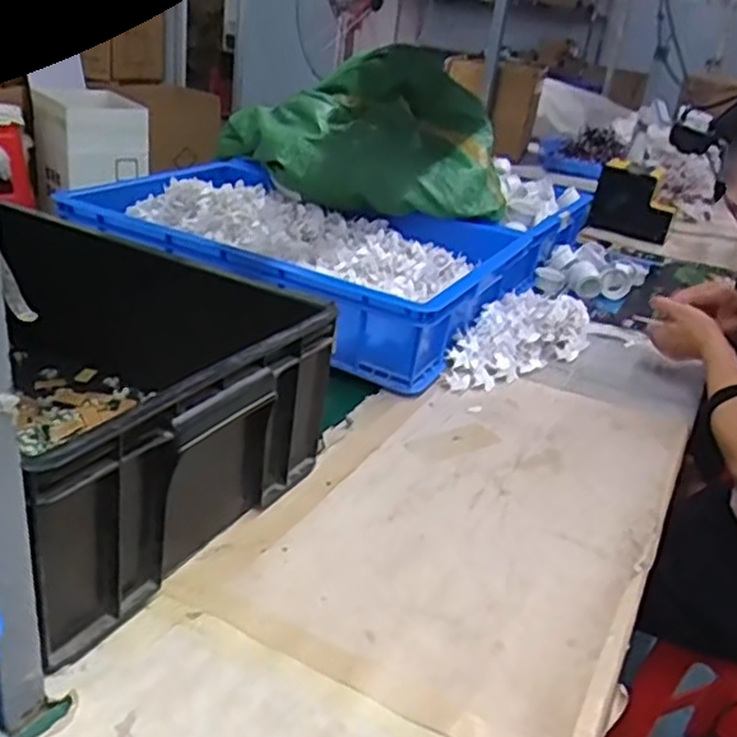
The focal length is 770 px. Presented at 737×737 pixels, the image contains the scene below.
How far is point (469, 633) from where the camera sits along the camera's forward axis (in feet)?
1.946

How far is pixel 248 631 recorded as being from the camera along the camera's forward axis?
1.849ft

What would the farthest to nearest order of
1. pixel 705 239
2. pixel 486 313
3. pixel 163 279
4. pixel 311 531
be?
1. pixel 705 239
2. pixel 486 313
3. pixel 163 279
4. pixel 311 531

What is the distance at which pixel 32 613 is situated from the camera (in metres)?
0.449

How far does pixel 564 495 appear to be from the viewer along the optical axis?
2.594 feet

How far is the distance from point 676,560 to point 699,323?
32.1 centimetres

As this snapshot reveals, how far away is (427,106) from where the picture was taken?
131.1 centimetres

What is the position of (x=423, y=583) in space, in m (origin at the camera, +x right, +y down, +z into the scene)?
(0.046, 0.180, 0.642)

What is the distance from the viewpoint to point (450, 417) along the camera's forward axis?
91.3cm

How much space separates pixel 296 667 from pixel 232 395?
20.3 centimetres

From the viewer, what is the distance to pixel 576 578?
66.2 centimetres

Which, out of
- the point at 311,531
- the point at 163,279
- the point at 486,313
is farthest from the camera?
the point at 486,313

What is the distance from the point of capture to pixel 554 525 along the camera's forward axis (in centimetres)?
74.1

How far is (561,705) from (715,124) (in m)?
0.729

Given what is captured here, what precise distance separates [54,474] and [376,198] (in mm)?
952

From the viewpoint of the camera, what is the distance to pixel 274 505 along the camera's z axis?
2.312 ft

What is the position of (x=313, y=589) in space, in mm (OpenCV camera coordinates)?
(-44, 175, 608)

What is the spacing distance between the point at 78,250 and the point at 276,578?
45.0cm

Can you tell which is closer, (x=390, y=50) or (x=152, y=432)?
(x=152, y=432)

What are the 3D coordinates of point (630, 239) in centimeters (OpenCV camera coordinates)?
(62.7, -31.0, 183.9)

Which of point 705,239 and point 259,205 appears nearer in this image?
point 259,205

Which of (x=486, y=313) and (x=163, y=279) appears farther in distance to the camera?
(x=486, y=313)

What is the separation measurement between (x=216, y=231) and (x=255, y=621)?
67.8 centimetres
